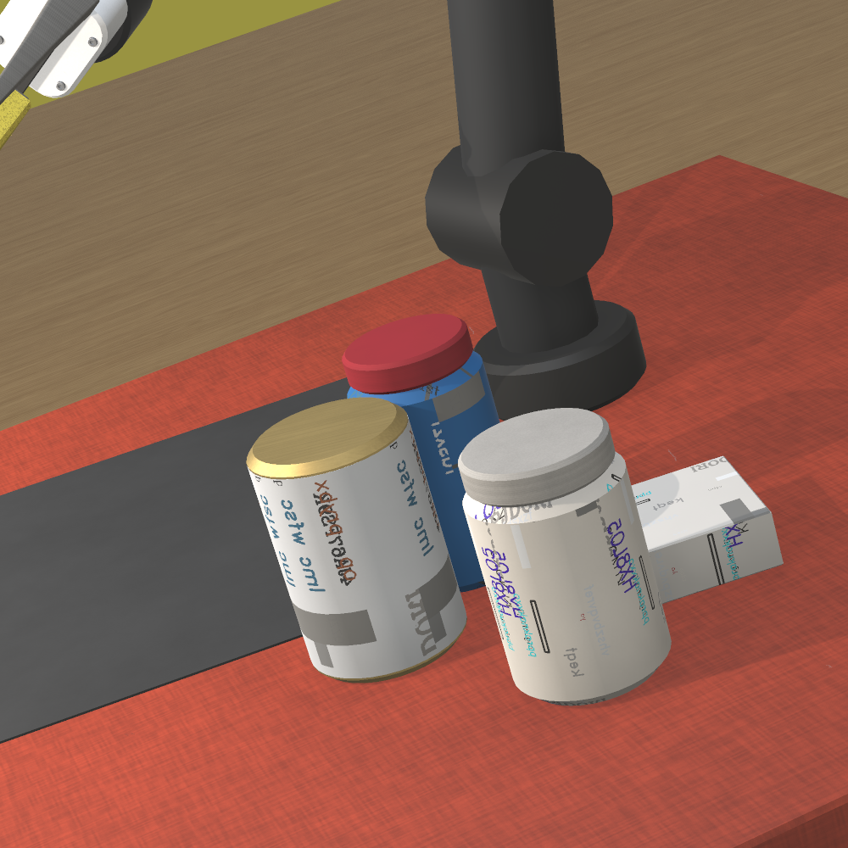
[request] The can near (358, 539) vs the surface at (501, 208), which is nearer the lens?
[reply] the can near (358, 539)
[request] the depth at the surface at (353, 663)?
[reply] 99.1 cm
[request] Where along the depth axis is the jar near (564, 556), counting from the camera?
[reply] 89.7 cm
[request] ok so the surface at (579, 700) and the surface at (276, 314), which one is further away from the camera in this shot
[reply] the surface at (276, 314)
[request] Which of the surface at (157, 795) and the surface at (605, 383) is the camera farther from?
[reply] the surface at (605, 383)
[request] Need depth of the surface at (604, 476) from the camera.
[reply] 90.3 cm
